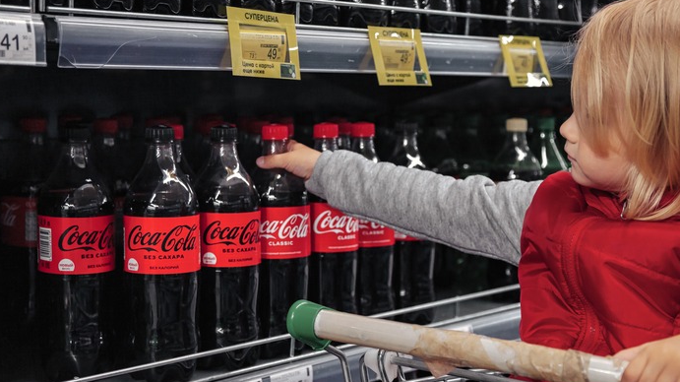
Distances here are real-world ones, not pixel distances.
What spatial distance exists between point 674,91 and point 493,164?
1.32 meters

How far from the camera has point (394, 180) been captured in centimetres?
150

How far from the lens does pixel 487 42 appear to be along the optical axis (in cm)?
182

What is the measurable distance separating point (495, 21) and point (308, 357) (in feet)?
3.20

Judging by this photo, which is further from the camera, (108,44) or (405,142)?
(405,142)

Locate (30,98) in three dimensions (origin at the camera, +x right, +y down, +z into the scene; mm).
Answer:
(-610, -182, 1748)

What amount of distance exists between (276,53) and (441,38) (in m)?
0.44

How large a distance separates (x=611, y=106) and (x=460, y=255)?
4.23 feet

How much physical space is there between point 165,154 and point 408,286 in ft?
2.52

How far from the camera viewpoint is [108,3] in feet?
4.44

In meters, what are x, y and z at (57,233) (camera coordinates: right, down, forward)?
(-0.44, 0.07, 1.39)

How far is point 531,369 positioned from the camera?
0.74 meters

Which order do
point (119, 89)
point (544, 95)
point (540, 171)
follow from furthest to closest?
1. point (544, 95)
2. point (540, 171)
3. point (119, 89)

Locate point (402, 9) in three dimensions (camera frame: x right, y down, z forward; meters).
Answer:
(0.12, -0.34, 1.63)

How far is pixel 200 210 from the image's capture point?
1558 millimetres

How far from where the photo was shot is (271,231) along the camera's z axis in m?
1.62

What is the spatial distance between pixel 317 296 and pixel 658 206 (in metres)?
0.87

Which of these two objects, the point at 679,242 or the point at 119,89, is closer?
the point at 679,242

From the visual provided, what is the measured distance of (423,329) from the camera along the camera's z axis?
0.79 metres

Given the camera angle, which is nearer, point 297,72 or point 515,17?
point 297,72

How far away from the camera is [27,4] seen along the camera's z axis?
4.02 ft

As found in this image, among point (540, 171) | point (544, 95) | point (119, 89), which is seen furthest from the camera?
point (544, 95)

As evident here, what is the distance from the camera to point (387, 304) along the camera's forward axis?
76.2 inches
